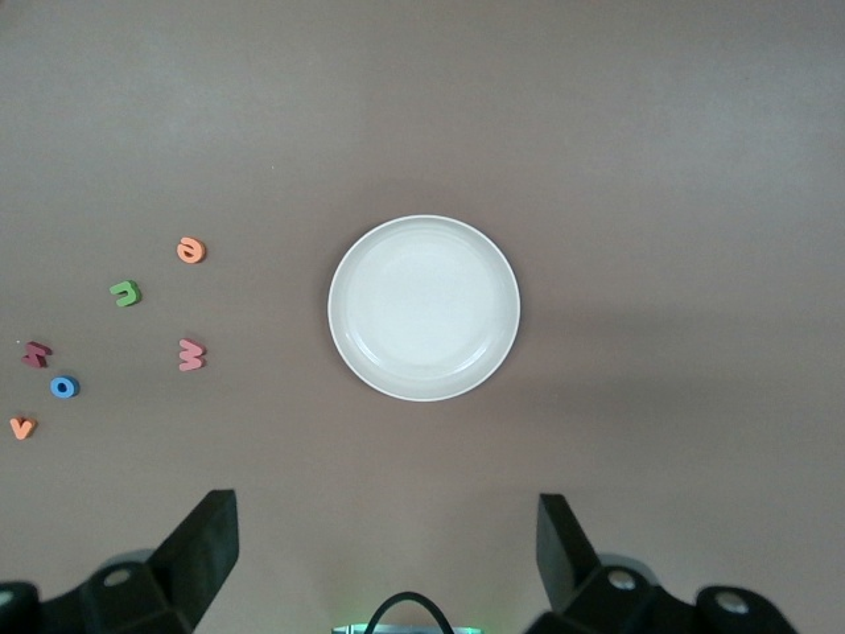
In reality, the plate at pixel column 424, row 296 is twenty centimetres wide.
